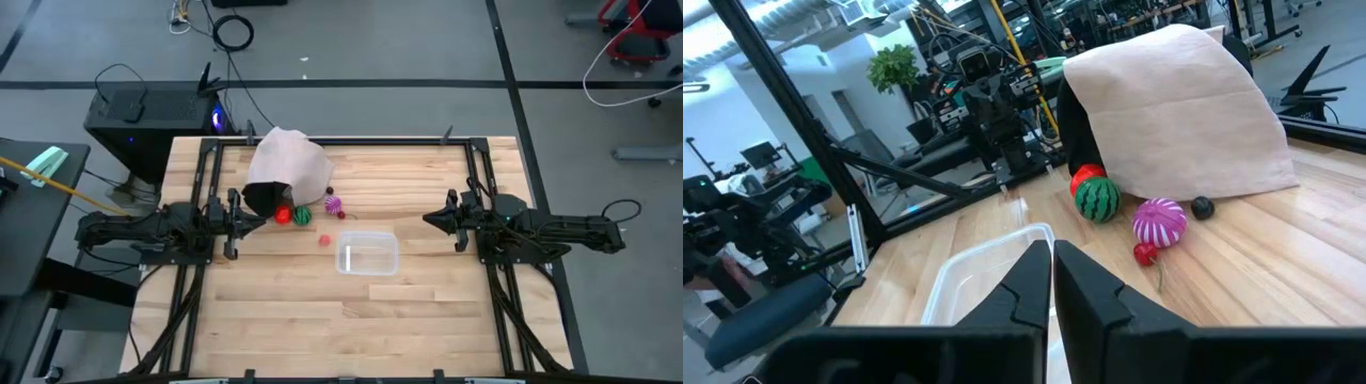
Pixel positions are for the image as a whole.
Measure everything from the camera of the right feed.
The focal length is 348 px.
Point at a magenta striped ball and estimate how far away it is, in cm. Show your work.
Location: (1159, 222)
Edge pixels: (1159, 199), (1159, 247)
Size in pixels = 247 - 199 = 48 px
Physical size ≈ 5.3 cm
Depth = focal length * physical size / size in pixels = 348 * 5.3 / 48 = 38.4 cm
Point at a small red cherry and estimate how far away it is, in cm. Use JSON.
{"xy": [1143, 253], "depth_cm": 36.0}
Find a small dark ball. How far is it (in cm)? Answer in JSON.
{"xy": [1202, 208], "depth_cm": 38.9}
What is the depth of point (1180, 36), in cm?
39.9
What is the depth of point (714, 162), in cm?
427.6
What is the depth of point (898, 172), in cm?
74.7
